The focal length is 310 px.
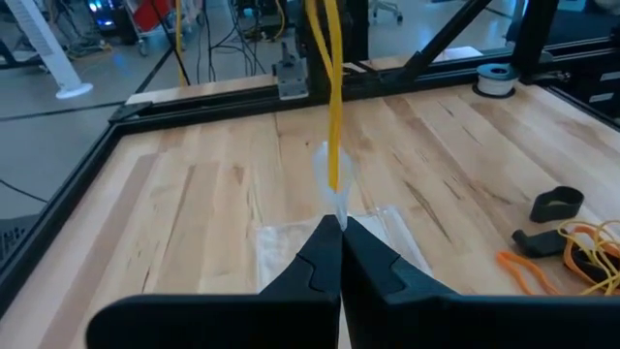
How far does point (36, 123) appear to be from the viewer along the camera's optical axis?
249.1 centimetres

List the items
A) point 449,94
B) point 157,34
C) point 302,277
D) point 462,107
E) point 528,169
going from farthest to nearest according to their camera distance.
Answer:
point 157,34, point 449,94, point 462,107, point 528,169, point 302,277

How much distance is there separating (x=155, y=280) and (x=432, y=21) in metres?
3.79

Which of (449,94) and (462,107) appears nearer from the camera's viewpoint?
(462,107)

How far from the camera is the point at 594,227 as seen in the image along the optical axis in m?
0.30

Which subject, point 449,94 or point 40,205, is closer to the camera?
point 449,94

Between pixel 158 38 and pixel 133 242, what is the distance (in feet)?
13.06

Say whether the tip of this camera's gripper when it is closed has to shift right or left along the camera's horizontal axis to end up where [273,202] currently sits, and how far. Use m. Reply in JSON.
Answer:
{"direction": "left", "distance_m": 0.057}

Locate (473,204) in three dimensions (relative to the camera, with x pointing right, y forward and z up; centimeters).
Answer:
(17.8, 34.7, -2.9)

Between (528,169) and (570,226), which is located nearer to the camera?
(570,226)

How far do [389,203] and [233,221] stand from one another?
0.594 ft

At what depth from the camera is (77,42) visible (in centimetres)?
355.4

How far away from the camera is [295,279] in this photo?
2.46 inches

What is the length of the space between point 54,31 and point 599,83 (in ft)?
15.19

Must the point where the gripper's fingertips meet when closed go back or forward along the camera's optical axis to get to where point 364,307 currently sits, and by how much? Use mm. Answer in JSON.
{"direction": "back", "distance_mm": 38}

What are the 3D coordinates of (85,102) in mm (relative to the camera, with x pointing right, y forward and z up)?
(-1997, 2735, 663)

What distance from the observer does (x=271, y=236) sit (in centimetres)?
34.1

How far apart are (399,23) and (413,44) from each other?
2.301 feet

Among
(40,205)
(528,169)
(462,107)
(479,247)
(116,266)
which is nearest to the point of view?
(479,247)

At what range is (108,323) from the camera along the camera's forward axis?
35 millimetres

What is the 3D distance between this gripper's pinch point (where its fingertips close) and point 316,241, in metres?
0.03

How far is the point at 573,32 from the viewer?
1513 millimetres

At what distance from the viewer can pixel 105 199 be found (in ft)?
1.37

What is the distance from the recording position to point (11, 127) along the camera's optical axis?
8.100ft

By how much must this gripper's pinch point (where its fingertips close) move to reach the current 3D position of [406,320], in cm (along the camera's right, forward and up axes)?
(0.5, -6.0, -0.4)

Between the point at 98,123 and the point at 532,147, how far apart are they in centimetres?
278.2

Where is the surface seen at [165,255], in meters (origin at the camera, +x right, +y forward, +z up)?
(-0.158, 0.334, -0.083)
